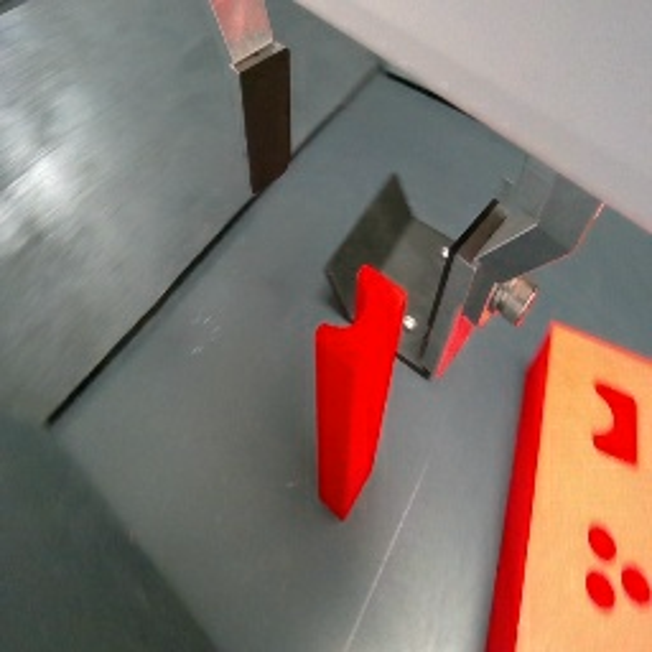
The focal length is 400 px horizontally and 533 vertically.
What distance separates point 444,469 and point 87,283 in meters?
0.30

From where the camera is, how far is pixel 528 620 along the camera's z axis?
0.21 meters

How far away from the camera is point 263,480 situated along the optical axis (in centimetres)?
29.2

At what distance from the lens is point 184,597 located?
25.7 centimetres

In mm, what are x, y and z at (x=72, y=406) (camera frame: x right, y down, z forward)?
(-198, 47, 319)

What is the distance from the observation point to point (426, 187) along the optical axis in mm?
437

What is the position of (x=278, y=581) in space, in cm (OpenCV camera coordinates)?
(-2.6, 12.5, 26.1)

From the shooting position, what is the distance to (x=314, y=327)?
1.159 feet

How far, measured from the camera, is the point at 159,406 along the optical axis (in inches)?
12.57

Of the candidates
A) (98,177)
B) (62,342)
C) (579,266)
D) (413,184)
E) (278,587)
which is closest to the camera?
(278,587)

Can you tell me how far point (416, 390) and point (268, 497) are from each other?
133 millimetres

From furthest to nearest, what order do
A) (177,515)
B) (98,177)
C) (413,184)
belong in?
(413,184) > (98,177) > (177,515)

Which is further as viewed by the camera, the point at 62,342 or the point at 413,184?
the point at 413,184

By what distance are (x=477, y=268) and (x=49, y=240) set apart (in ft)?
1.09

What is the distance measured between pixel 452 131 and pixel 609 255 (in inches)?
7.93

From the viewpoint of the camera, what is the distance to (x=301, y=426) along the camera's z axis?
31.1 centimetres

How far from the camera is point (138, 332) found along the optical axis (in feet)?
1.15

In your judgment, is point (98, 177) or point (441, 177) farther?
point (441, 177)

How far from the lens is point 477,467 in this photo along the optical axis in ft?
0.97

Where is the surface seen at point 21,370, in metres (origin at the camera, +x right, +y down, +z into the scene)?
(-0.223, 0.024, 0.297)

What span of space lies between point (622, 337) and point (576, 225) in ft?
1.11

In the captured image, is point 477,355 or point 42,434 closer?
point 42,434
